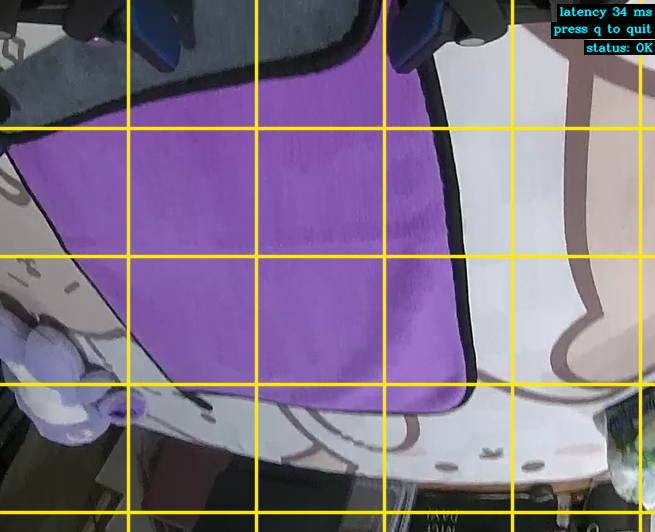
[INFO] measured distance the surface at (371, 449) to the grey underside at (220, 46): 39.9 cm
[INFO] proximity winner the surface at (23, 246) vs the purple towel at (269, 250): the purple towel at (269, 250)
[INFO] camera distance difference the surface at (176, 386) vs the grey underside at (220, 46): 28.4 cm
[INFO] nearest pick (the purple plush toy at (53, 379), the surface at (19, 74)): the surface at (19, 74)
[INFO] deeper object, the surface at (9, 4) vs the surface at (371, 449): the surface at (371, 449)
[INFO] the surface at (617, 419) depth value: 29.4 cm
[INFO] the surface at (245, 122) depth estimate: 20.6 cm
